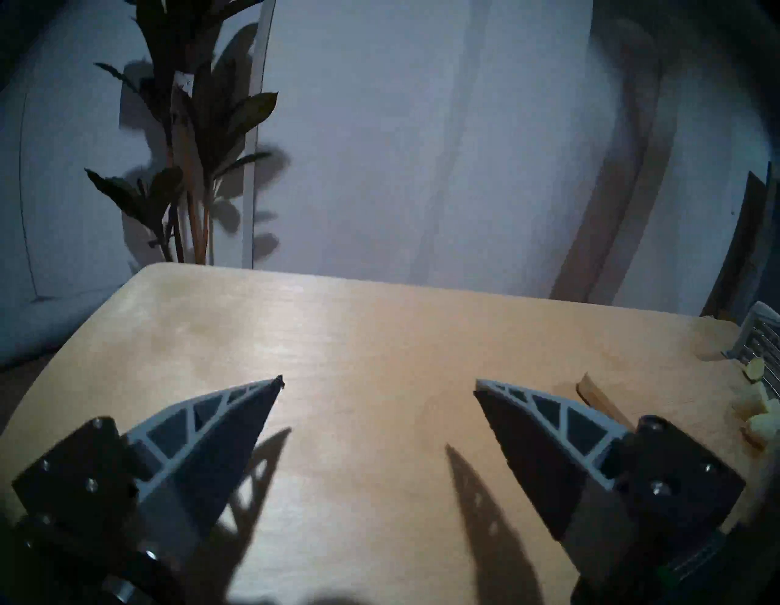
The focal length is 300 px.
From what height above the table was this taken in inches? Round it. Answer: About 5 inches
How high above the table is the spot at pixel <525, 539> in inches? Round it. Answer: About 0 inches
